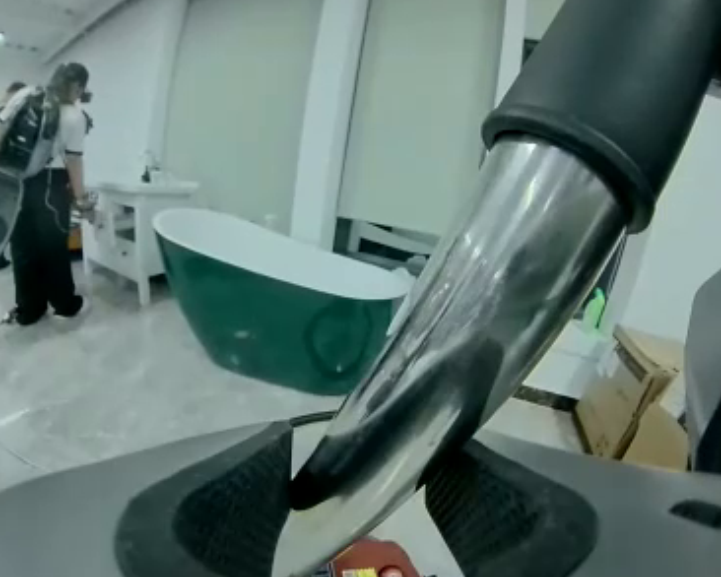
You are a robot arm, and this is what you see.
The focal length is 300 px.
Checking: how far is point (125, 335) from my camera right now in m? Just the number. 1.36
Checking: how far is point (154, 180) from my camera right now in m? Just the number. 1.63
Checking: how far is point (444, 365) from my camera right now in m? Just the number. 0.07
